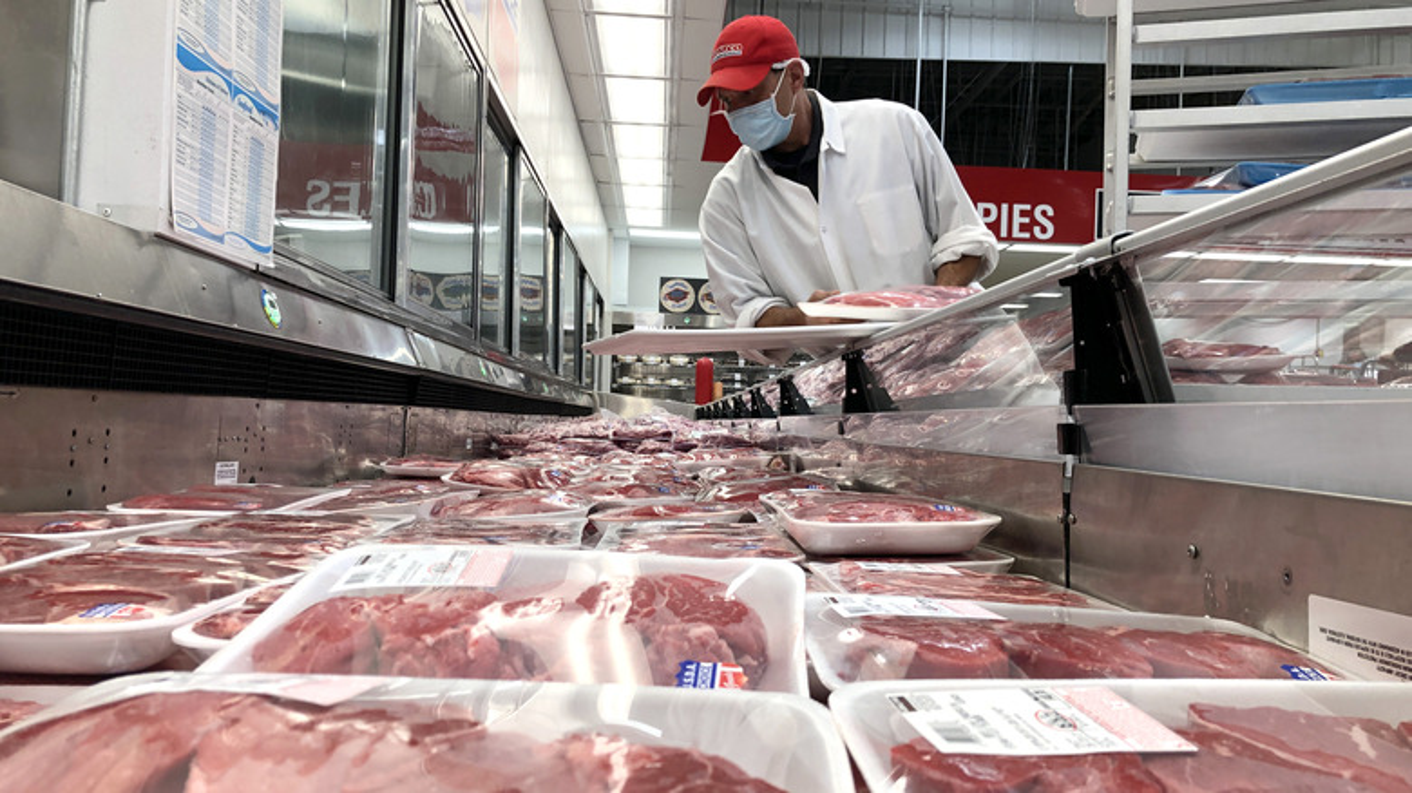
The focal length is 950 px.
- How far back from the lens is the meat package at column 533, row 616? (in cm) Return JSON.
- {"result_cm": 59.6}
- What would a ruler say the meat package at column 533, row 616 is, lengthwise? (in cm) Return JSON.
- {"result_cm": 36.3}
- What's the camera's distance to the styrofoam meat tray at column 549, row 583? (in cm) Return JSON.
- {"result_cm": 66.7}
